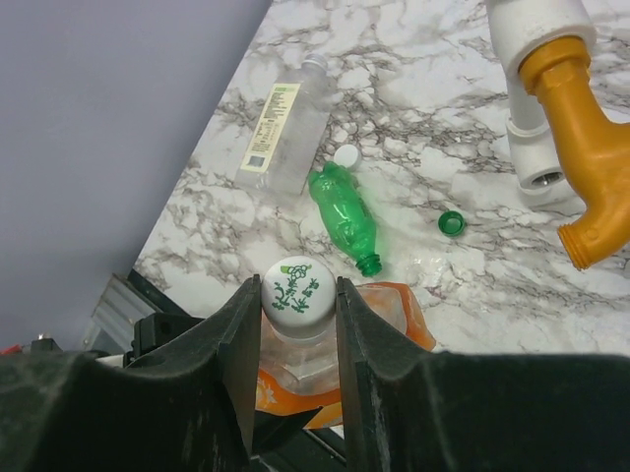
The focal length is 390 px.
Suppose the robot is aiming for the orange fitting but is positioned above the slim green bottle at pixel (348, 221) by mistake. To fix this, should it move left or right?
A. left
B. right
B
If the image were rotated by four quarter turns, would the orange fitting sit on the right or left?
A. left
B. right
B
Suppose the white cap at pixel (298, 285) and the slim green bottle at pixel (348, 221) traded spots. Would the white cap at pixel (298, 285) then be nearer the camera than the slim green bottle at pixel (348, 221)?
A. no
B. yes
A
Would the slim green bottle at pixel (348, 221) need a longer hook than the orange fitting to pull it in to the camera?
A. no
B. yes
B
